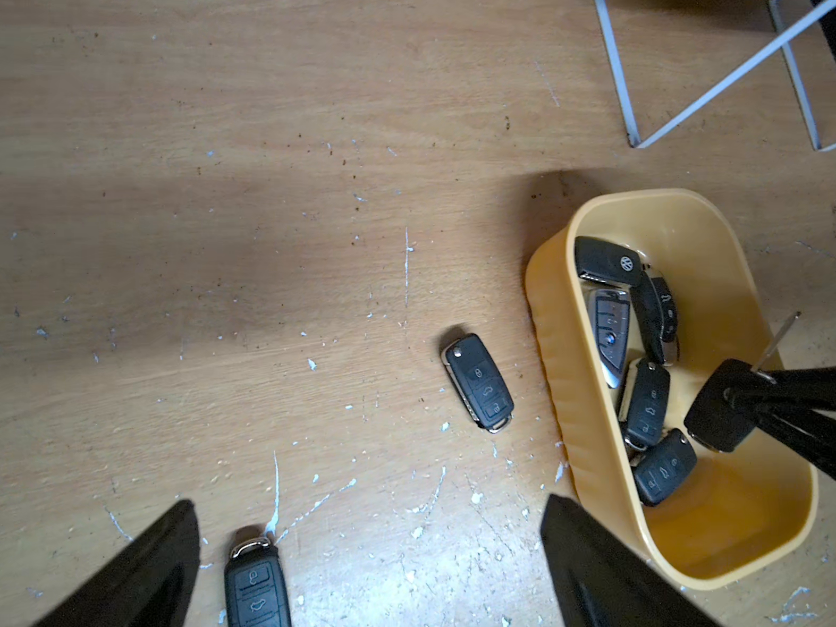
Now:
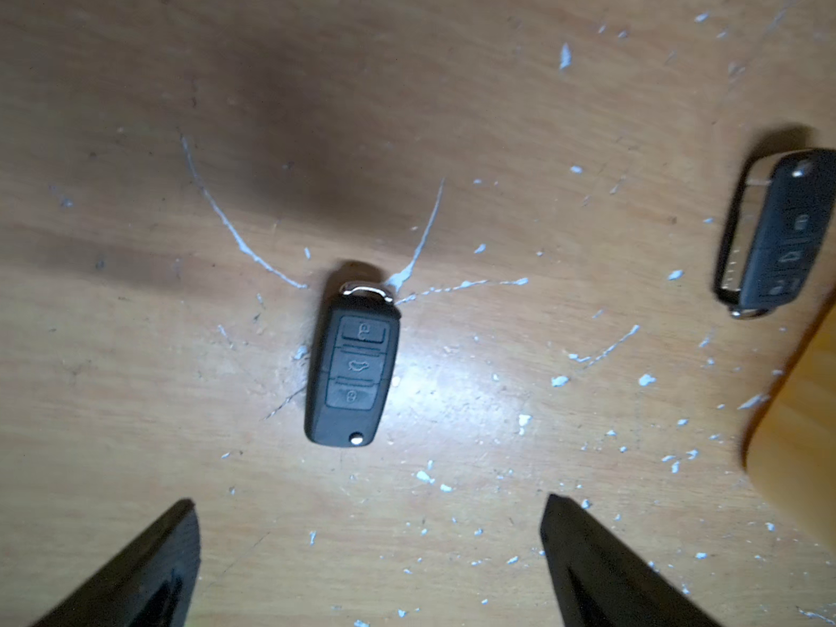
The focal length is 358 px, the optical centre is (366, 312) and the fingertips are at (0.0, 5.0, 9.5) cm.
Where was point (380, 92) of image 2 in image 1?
[220, 430]
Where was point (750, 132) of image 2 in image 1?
[431, 341]
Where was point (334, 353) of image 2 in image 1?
[238, 605]
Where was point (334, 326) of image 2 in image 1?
[231, 585]
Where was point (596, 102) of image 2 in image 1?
[340, 373]
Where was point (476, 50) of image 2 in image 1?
[264, 385]
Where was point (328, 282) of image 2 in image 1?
[225, 553]
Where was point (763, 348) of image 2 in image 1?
[536, 434]
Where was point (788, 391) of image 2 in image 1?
[571, 454]
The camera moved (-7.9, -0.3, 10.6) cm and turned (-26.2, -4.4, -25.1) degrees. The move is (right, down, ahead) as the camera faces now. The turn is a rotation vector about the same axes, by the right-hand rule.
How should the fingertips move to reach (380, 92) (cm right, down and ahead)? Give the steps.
Match in image 1: (220, 430)
Lens distortion: small
With the camera's turn undone = (220, 430) rotated by (26.2, 4.4, 25.1) degrees = (252, 201)
Shift in x = 252 - 380 = -128 px
Pixels from centre = 252 - 366 = -114 px
Depth = (focal length × move right - pixels from centre × move ahead) / shift = (358 × (-7.9) - (-114) × 10.6) / (-128) = (-2828.2 - (-1208.4)) / (-128) = -1619.8 / (-128) = 12.7 cm
Right of the camera ≈ 0.5 cm
Down from the camera ≈ -7.3 cm
From the fingertips = (right, down, depth) - fingertips = (0.5, -7.3, 12.7) - (0.0, 5.0, 9.5) = (0.5, -12.3, 3.2) cm
Would closing now pinch that exact spot? no
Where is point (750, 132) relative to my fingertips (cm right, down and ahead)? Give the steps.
Match in image 1: (431, 341)
Lens distortion: small
With the camera's turn undone = (431, 341) rotated by (26.2, 4.4, 25.1) degrees = (481, 210)
Shift in x = 481 - 750 = -269 px
Pixels from centre = 481 - 366 = 115 px
Depth = (focal length × move right - pixels from centre × move ahead) / shift = (358 × (-7.9) - 115 × 10.6) / (-269) = (-2828.2 - 1219) / (-269) = -4047.2 / (-269) = 15.0 cm
Right of the camera ≈ 16.2 cm
Down from the camera ≈ -7.2 cm
From the fingertips = (right, down, depth) - fingertips = (16.2, -7.2, 15.0) - (0.0, 5.0, 9.5) = (16.2, -12.2, 5.5) cm
Would closing now pinch that exact spot? no
